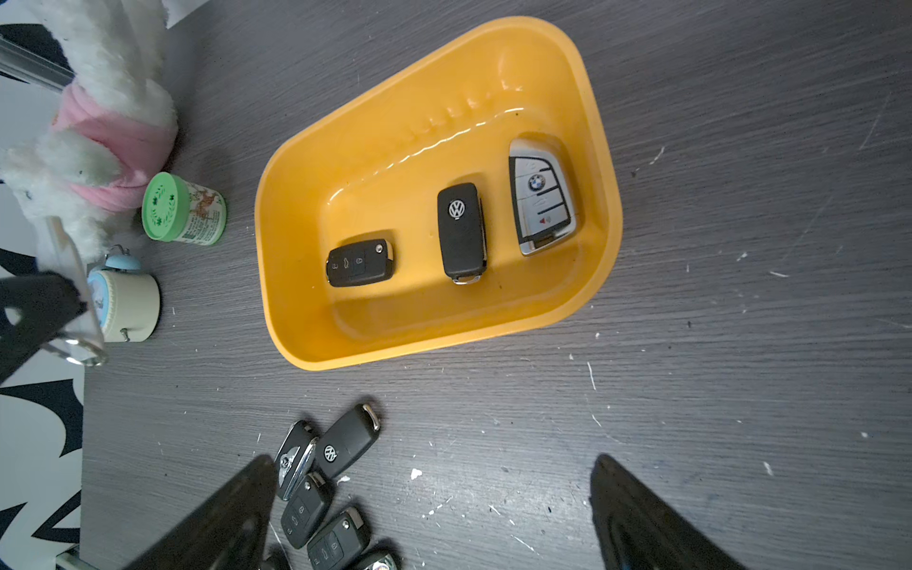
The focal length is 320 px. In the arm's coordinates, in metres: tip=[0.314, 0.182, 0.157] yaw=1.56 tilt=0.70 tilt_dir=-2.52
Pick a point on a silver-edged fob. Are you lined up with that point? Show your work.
Silver-edged fob: at (542, 197)
Where the gripper would land if lowered straight down: (536, 382)
Offset right in the image ≈ 0.010 m
Offset up in the image ≈ 0.115 m
Image right, in the arm's axes = (cos(yaw), sin(yaw)) = (cos(1.56), sin(1.56)) = (0.011, 1.000)
Image up, in the arm's axes = (-sin(yaw), cos(yaw)) = (-1.000, 0.011)
Move = offset right * image right + offset up * image up = 0.010 * (0.011, 1.000) + 0.115 * (-1.000, 0.011) = (-0.115, 0.011) m
Target = tip + move = (0.314, 0.182) + (-0.115, 0.011) = (0.199, 0.193) m
Length of the move = sqrt((-0.115)^2 + 0.011^2) = 0.116 m
Lined up (within 0.02 m)? 0.116 >= 0.02, so no
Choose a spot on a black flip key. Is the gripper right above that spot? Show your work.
Black flip key: at (359, 262)
Where the gripper would land if lowered straight down: (536, 382)
Offset right in the image ≈ -0.136 m
Offset up in the image ≈ 0.083 m
Image right, in the arm's axes = (cos(yaw), sin(yaw)) = (cos(1.56), sin(1.56)) = (0.011, 1.000)
Image up, in the arm's axes = (-sin(yaw), cos(yaw)) = (-1.000, 0.011)
Move = offset right * image right + offset up * image up = -0.136 * (0.011, 1.000) + 0.083 * (-1.000, 0.011) = (-0.084, -0.135) m
Target = tip + move = (0.314, 0.182) + (-0.084, -0.135) = (0.230, 0.047) m
Length of the move = sqrt((-0.084)^2 + (-0.135)^2) = 0.159 m
Lined up (within 0.02 m)? 0.159 >= 0.02, so no
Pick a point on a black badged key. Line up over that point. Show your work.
Black badged key: at (461, 232)
Where the gripper would land if lowered straight down: (536, 382)
Offset right in the image ≈ -0.046 m
Offset up in the image ≈ 0.099 m
Image right, in the arm's axes = (cos(yaw), sin(yaw)) = (cos(1.56), sin(1.56)) = (0.011, 1.000)
Image up, in the arm's axes = (-sin(yaw), cos(yaw)) = (-1.000, 0.011)
Move = offset right * image right + offset up * image up = -0.046 * (0.011, 1.000) + 0.099 * (-1.000, 0.011) = (-0.100, -0.045) m
Target = tip + move = (0.314, 0.182) + (-0.100, -0.045) = (0.214, 0.137) m
Length of the move = sqrt((-0.100)^2 + (-0.045)^2) = 0.110 m
Lined up before the move (within 0.02 m)? 0.110 >= 0.02, so no
